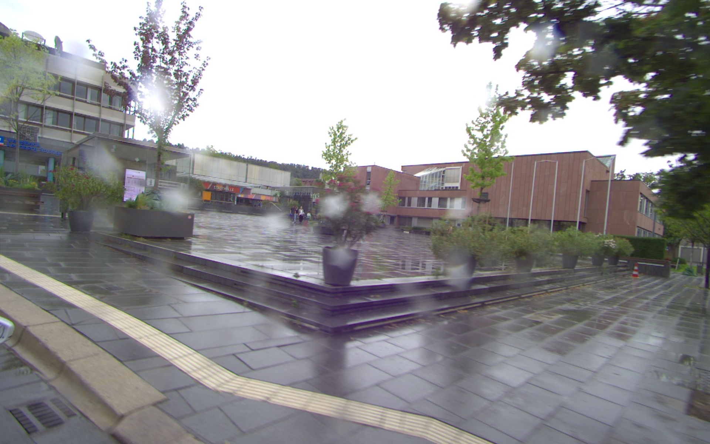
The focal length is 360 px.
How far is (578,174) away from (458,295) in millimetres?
35235

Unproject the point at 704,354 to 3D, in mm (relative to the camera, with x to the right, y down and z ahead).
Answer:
(5312, 1803, 5578)

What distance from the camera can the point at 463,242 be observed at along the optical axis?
329 inches

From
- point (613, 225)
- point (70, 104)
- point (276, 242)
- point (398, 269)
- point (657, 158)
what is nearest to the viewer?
point (657, 158)

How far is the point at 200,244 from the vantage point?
33.0 feet

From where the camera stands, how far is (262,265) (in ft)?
23.1

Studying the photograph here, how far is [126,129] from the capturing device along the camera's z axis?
47502 millimetres

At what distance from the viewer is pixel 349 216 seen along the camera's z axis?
5754 millimetres

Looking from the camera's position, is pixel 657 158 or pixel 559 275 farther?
pixel 559 275

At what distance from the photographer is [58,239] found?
888 centimetres

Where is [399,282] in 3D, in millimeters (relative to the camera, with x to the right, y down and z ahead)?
(802, 912, 6775)

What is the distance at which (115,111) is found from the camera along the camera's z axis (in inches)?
1724

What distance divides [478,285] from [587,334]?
9.36 feet

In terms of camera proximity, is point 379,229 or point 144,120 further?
point 144,120

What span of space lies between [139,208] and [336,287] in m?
7.03

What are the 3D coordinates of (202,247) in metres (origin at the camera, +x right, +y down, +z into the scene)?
(-3.94, 0.37, 9.32)

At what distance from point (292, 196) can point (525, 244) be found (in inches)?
1941

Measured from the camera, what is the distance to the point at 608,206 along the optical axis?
29.9 m

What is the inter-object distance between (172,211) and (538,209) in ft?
122

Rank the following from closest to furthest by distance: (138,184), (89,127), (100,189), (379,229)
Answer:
(379,229), (100,189), (138,184), (89,127)

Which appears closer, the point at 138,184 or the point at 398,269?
the point at 398,269

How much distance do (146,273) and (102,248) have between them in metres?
2.76

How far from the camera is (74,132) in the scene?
138 ft
